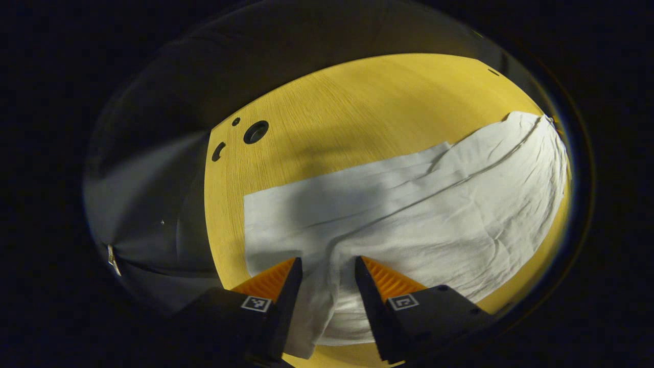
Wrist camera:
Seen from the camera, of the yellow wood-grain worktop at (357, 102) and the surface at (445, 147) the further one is the yellow wood-grain worktop at (357, 102).
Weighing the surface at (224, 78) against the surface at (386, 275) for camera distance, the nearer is the surface at (386, 275).
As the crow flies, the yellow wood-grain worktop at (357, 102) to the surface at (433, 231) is 20.3 cm.
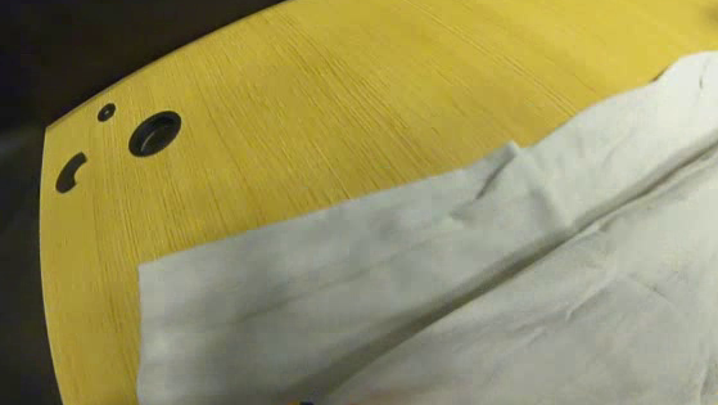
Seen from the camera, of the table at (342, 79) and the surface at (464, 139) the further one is the table at (342, 79).
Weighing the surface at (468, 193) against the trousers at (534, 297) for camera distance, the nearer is the trousers at (534, 297).
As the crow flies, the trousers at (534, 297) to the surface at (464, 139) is 12.2 cm.
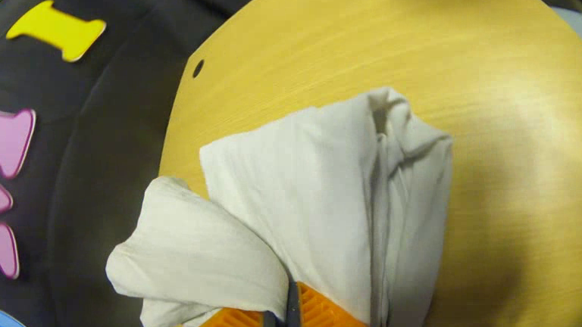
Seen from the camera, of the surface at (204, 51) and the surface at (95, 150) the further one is the surface at (204, 51).
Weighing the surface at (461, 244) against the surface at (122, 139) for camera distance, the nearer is the surface at (461, 244).
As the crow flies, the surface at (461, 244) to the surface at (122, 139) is 56.7 cm.
